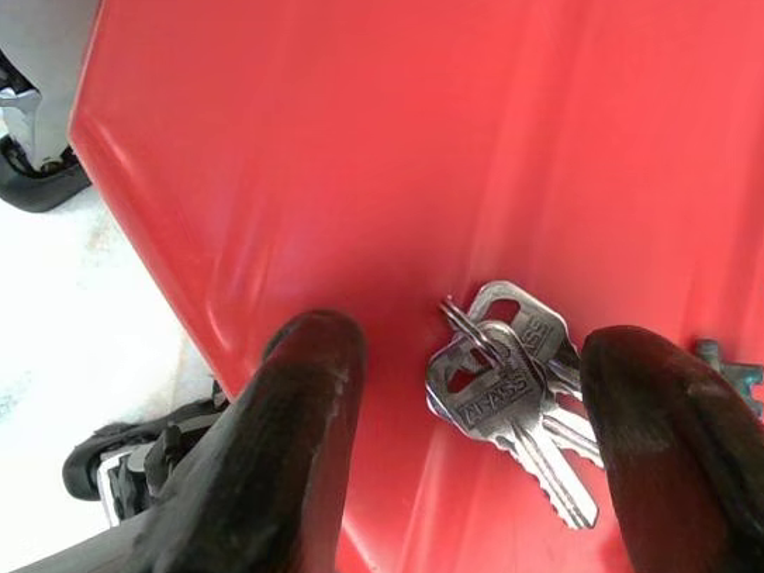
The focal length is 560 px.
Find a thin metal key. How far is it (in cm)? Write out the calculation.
Position in the image: (498, 404)
Opposite edges: (455, 339), (568, 525)
Apparent span = sqrt((568 - 455)^2 + (525 - 339)^2) = 218 px
Actual span: about 4.5 cm
Depth = focal length * actual span / apparent span = 560 * 4.5 / 218 = 11.6 cm
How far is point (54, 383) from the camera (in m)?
0.54
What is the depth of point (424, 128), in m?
0.11
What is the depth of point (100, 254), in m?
0.54
